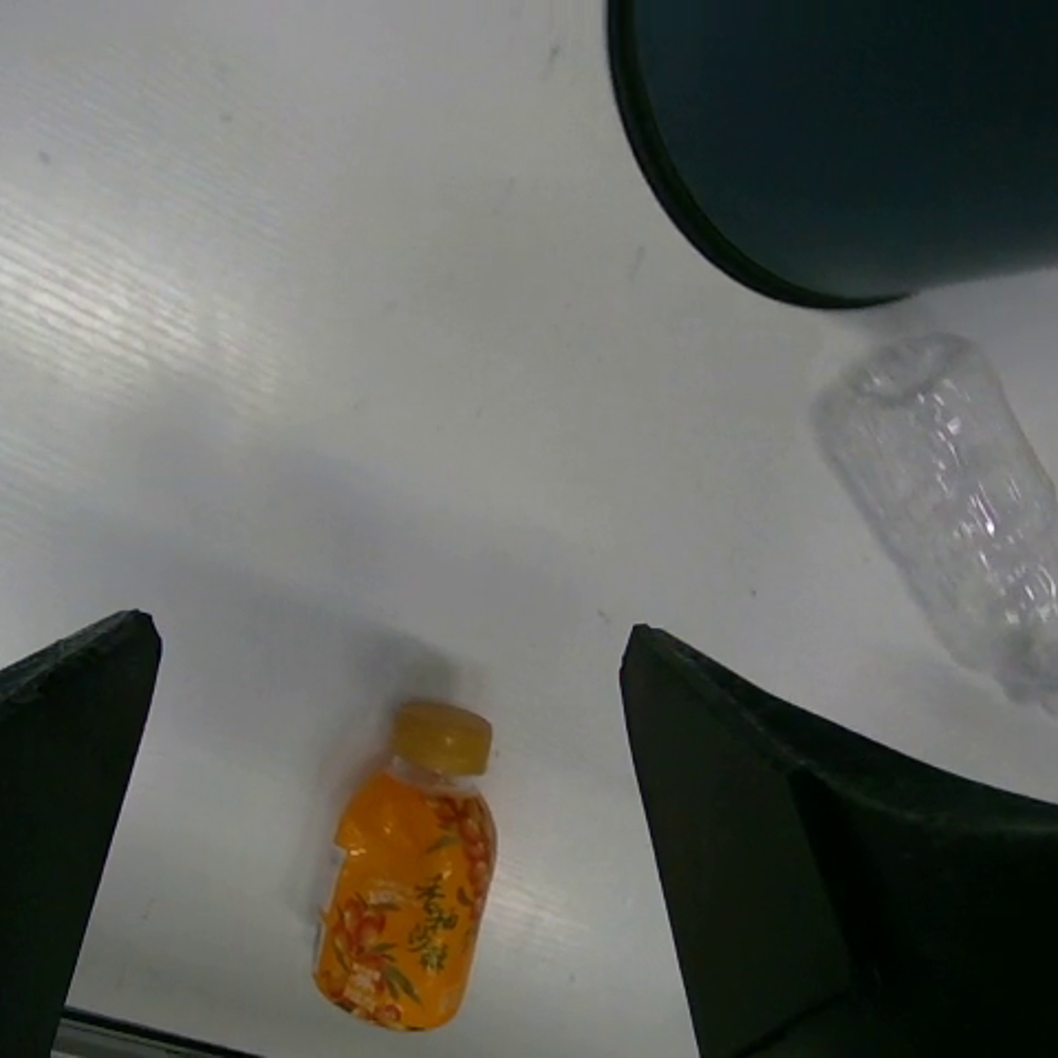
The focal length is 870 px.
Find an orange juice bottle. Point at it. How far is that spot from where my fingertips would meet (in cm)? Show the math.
Where the fingertips would meet: pixel (385, 634), depth ≈ 14.9 cm
Orange juice bottle: pixel (400, 931), depth ≈ 32.1 cm
Forward = object depth - fingertip depth = 32.1 - 14.9 = 17.2 cm
Right of the fingertips ≈ -0.2 cm
Down from the fingertips ≈ 13.0 cm
Straight-line distance = √(forward² + right² + down²) = √(17.2² + (-0.2)² + 13.0²) = 21.6 cm
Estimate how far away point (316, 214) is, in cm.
32.5
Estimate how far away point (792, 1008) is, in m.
0.083
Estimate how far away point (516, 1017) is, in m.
0.405
